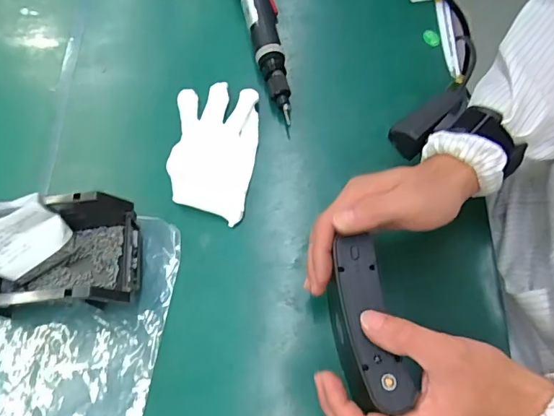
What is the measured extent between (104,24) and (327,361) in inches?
19.80

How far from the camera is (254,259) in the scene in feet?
1.49

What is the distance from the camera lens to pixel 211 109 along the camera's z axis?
1.667ft

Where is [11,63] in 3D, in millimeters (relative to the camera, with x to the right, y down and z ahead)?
(-362, -197, 594)

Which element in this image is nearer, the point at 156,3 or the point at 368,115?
the point at 368,115

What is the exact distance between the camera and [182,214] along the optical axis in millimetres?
467

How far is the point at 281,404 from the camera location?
1.315 ft

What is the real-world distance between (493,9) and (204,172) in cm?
152.2

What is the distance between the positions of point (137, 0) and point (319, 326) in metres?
0.48

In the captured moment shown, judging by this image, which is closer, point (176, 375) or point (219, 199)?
point (176, 375)

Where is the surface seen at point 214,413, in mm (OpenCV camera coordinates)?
(-55, 179, 394)

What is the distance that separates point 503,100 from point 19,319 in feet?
1.59

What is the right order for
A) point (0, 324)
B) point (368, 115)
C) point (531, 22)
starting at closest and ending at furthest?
point (531, 22) < point (0, 324) < point (368, 115)

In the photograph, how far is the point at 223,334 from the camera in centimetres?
42.0

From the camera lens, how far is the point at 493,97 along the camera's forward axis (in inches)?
15.26

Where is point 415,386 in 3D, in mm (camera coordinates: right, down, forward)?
(90, 116, 304)

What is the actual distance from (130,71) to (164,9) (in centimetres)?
9.5

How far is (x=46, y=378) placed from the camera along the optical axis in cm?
41.3

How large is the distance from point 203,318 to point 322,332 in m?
0.11

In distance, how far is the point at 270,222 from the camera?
467mm

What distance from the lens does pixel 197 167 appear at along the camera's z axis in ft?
1.58

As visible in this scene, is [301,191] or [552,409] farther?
[301,191]

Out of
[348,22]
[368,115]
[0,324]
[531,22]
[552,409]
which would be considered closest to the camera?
[552,409]
